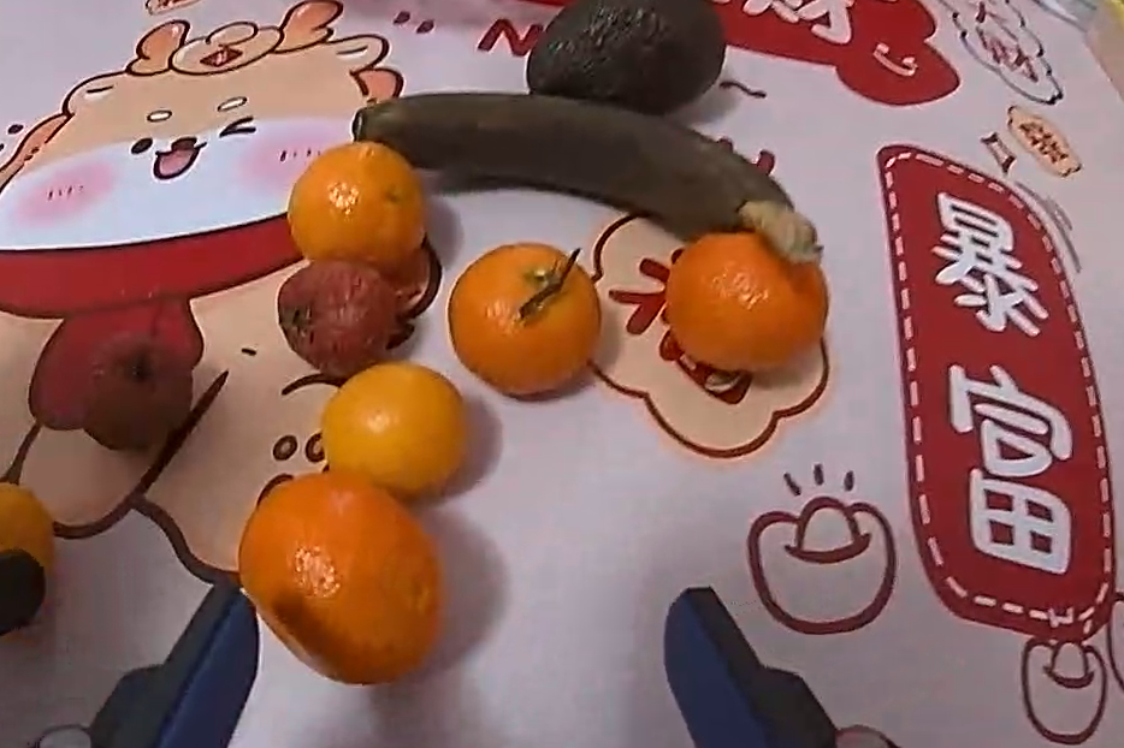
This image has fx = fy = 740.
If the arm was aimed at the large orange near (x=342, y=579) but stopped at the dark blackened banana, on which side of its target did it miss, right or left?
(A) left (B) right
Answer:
B
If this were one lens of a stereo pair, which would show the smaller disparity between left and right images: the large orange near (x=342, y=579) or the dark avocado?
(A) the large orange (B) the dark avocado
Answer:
B
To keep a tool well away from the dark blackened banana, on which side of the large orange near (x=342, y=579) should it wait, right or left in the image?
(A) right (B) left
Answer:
B
